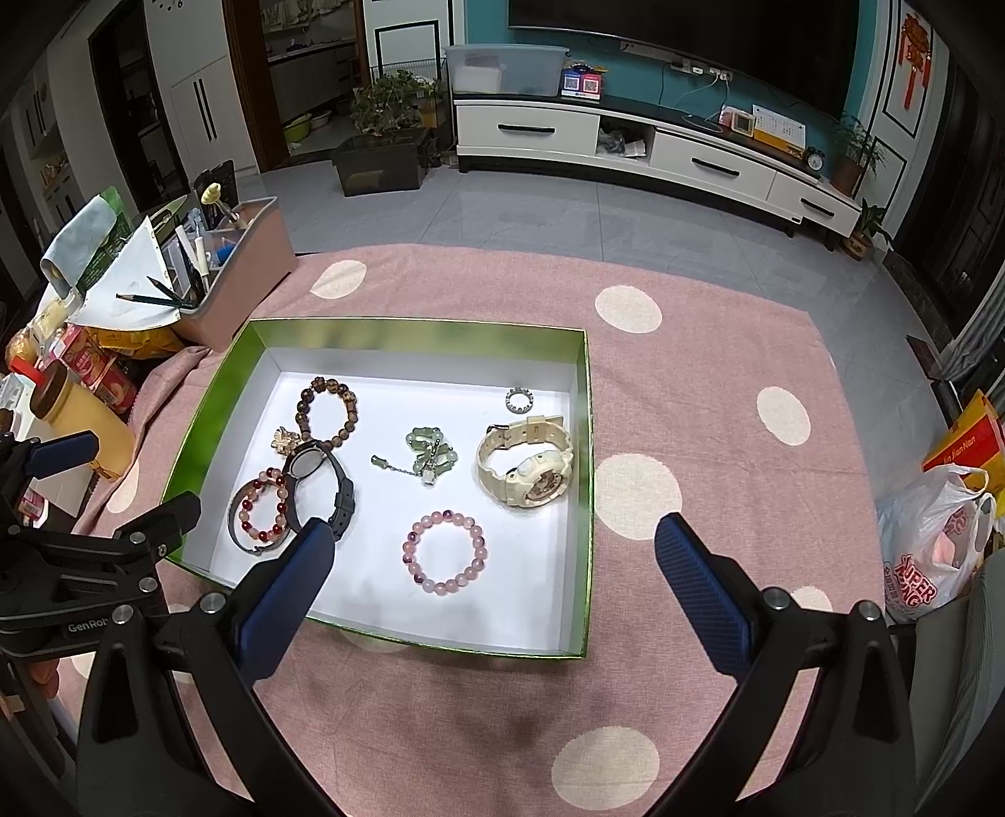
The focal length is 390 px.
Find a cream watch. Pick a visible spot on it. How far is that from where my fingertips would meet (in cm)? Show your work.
Where the fingertips would meet: at (500, 515), depth ≈ 12.9 cm
Cream watch: at (539, 481), depth ≈ 23.6 cm
Forward = object depth - fingertip depth = 23.6 - 12.9 = 10.7 cm
Right of the fingertips ≈ 2.5 cm
Down from the fingertips ≈ 0.8 cm
Distance = √(forward² + right² + down²) = √(10.7² + 2.5² + 0.8²) = 11.0 cm
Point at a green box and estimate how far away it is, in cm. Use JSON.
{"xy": [448, 376], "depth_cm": 31.1}
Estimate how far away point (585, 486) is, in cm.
20.2
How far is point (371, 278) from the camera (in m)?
0.404
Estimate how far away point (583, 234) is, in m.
1.231
